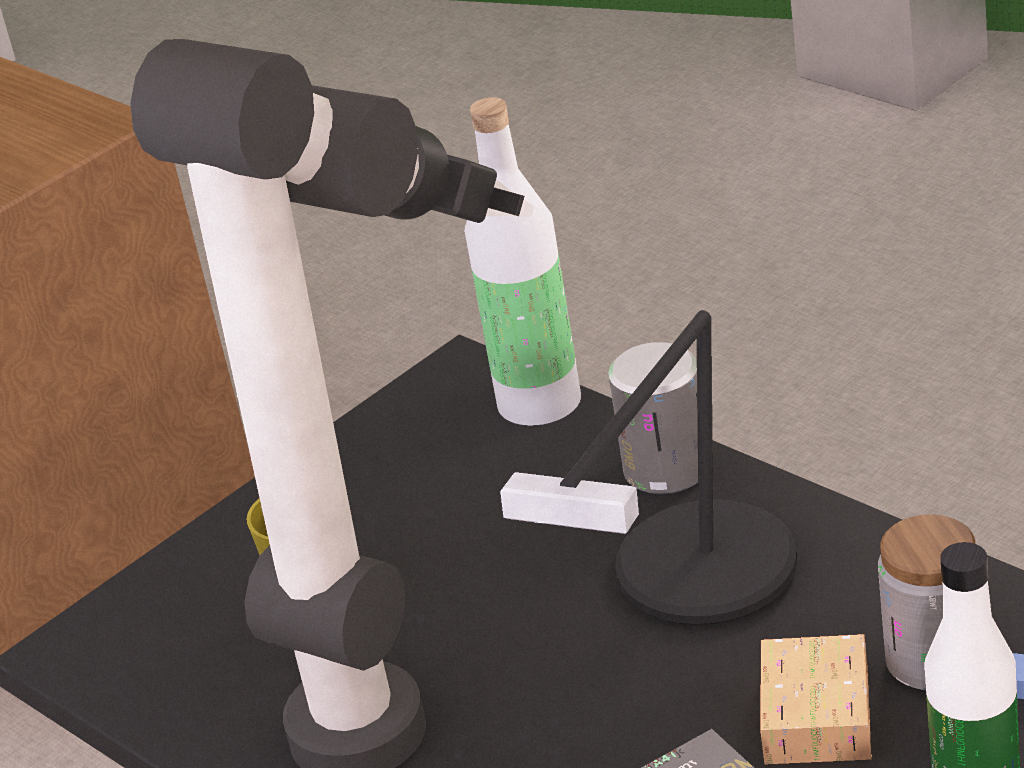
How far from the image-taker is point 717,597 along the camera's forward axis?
193.1 centimetres

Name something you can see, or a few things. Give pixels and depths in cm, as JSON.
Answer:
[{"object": "can", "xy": [660, 422], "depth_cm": 203.0}]

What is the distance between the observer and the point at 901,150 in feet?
13.29

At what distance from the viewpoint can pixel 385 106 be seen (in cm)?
164.4

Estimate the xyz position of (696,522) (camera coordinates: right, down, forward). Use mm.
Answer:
(150, 113, 2012)

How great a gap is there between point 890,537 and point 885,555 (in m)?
0.02

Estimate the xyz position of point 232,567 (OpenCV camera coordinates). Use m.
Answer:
(-0.236, 0.155, 2.084)

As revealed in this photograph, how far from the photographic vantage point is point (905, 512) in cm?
328.5

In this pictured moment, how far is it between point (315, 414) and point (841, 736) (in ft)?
1.46

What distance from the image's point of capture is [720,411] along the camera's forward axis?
3.53 m

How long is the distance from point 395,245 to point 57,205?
3.338 feet

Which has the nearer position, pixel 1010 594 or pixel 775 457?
pixel 1010 594

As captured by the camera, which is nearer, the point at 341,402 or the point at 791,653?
the point at 791,653

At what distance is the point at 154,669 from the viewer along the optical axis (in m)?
1.99

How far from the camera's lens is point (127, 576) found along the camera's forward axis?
2095 mm

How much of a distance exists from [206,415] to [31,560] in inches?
12.62

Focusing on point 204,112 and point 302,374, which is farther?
point 302,374

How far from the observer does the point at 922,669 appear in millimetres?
1818
